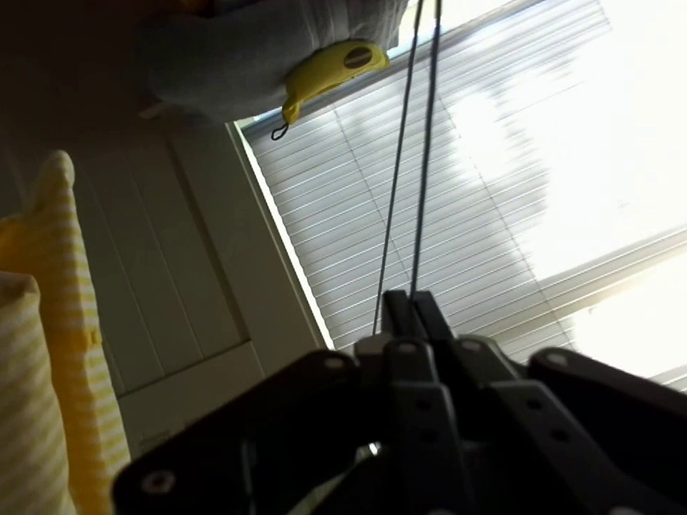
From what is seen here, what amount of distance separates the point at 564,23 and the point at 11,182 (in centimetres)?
109.1

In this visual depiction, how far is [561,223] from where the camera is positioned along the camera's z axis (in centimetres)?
95.6

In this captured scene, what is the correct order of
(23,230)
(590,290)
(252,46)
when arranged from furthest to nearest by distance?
(590,290)
(252,46)
(23,230)

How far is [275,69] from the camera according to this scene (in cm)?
75.8

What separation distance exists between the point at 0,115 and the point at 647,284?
4.127ft

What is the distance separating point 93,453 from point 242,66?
0.617 meters

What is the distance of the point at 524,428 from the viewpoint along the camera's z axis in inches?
3.64

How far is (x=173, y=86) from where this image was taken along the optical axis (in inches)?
29.66

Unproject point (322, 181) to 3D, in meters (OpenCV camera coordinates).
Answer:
(-0.040, -0.143, 0.986)

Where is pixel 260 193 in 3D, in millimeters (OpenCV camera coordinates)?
(-155, -120, 974)

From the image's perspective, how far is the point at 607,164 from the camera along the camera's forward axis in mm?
957

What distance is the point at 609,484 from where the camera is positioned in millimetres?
77

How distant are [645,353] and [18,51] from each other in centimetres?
130.8

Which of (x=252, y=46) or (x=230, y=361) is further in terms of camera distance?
(x=230, y=361)

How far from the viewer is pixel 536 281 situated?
95.3 centimetres

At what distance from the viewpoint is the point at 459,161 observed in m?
0.974

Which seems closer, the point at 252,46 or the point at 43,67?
the point at 252,46
